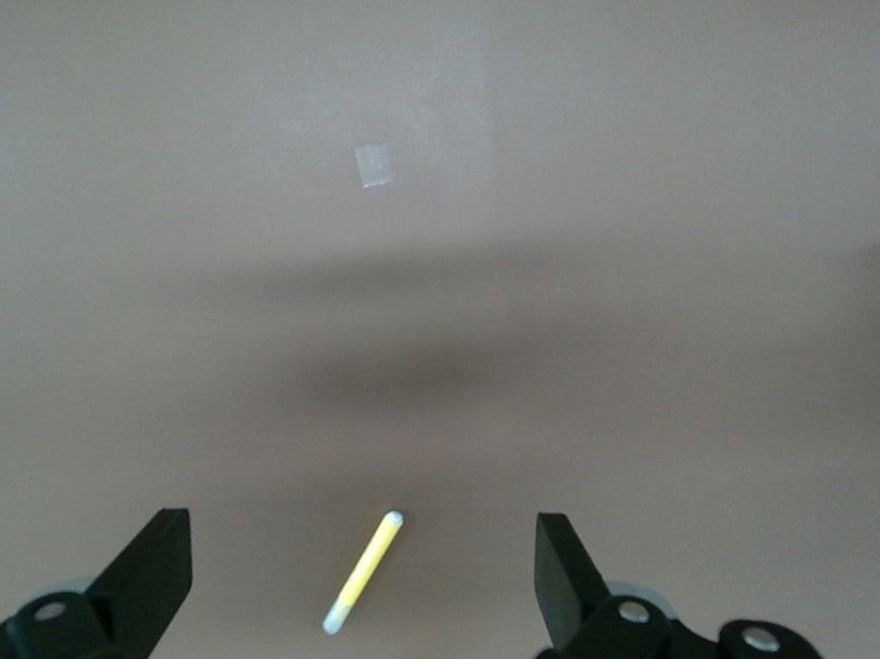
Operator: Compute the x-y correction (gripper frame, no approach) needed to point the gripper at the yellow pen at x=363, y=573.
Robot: 2.5 cm to the left, 20.7 cm down
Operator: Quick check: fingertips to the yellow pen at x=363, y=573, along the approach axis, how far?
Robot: approx. 33.5 cm
